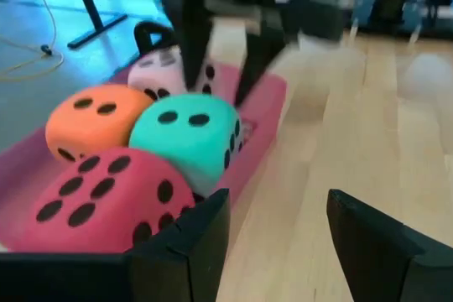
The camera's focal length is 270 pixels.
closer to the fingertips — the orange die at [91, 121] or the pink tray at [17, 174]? the orange die
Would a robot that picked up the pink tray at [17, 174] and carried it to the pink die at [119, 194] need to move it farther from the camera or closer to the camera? closer
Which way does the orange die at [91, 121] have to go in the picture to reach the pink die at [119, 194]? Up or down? down
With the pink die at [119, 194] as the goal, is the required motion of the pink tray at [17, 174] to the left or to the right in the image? right
